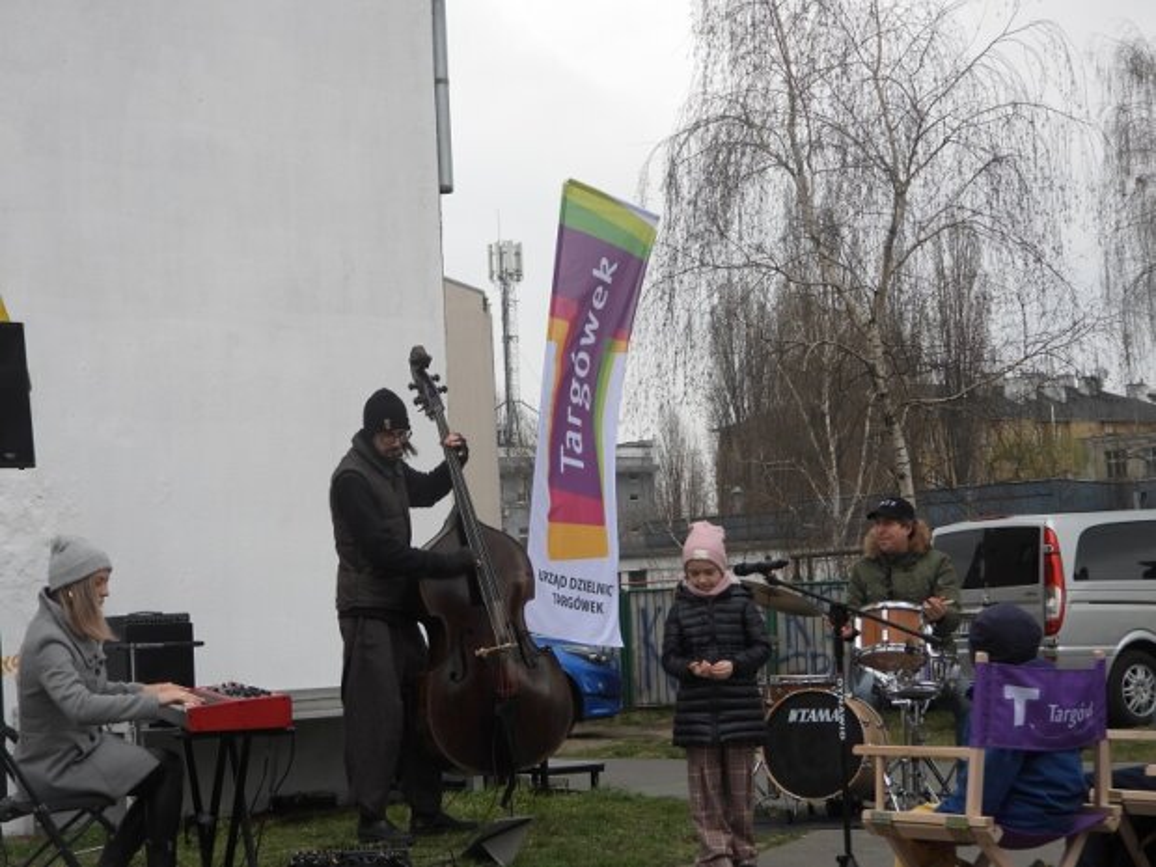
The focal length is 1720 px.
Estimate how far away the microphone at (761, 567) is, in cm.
792.6
